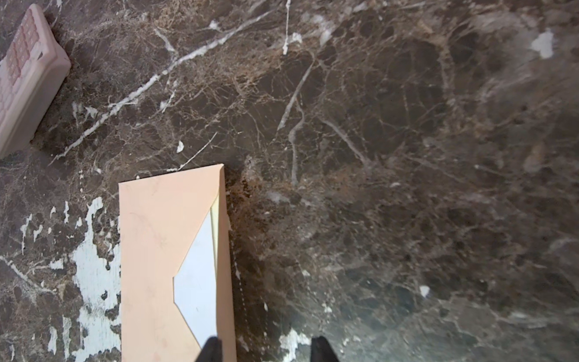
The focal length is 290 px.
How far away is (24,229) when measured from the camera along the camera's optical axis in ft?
1.001

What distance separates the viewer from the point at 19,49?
0.950 ft

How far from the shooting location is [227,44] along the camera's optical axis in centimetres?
20.6

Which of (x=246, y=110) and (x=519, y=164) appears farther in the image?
(x=246, y=110)

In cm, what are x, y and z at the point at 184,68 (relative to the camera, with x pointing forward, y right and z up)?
(22.1, -8.4, 8.3)

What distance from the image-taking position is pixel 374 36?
6.55 inches

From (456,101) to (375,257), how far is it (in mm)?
84

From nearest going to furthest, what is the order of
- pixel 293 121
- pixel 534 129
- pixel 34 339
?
pixel 534 129 → pixel 293 121 → pixel 34 339

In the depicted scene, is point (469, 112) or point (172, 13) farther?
point (172, 13)

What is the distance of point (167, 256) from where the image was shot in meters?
0.218

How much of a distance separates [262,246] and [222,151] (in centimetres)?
6.7

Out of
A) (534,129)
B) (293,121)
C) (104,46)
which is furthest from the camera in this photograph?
(104,46)

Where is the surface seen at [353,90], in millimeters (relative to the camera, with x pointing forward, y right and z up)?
(171, 36, 49)

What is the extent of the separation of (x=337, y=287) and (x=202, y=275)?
0.307ft

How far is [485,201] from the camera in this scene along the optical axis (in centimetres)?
14.6

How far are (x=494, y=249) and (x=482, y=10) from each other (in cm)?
10.7

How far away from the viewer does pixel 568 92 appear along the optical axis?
135mm

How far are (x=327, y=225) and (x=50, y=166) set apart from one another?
0.299 metres

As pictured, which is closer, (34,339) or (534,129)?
(534,129)

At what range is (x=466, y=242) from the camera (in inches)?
5.86

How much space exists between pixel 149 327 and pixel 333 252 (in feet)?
0.518

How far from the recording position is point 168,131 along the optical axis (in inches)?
8.89

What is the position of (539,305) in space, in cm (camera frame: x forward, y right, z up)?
(13.9, 10.6, -4.9)
